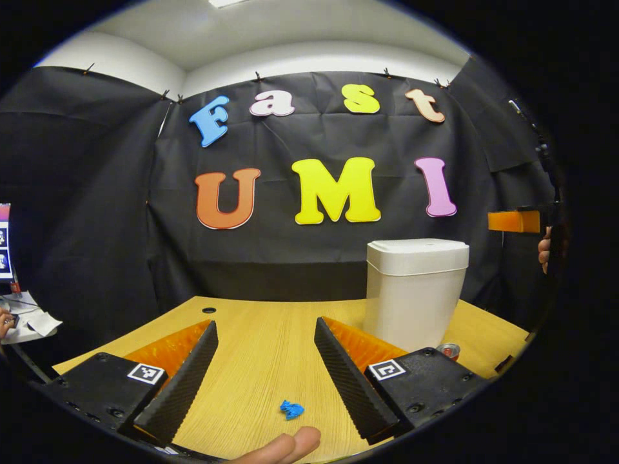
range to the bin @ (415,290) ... 0.304 meters
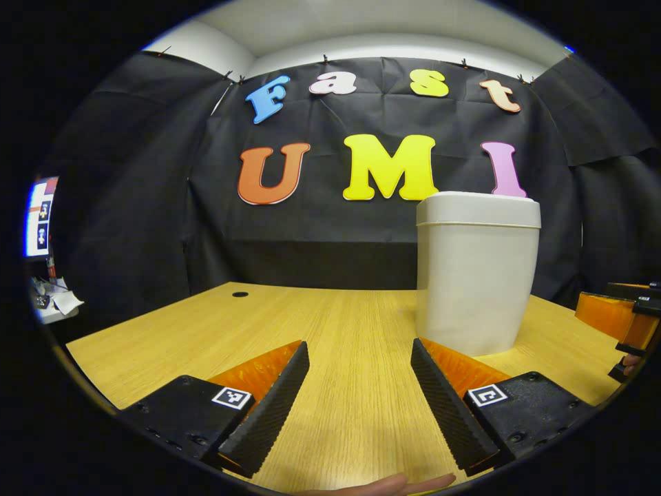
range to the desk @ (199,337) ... 0.333 meters
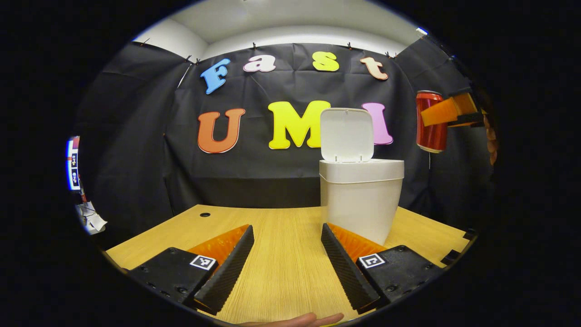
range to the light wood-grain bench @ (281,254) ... 0.330 meters
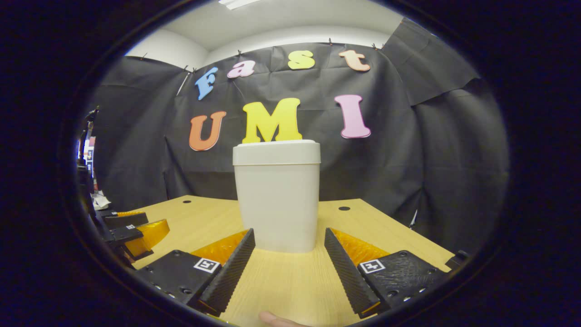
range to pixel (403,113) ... 0.618 meters
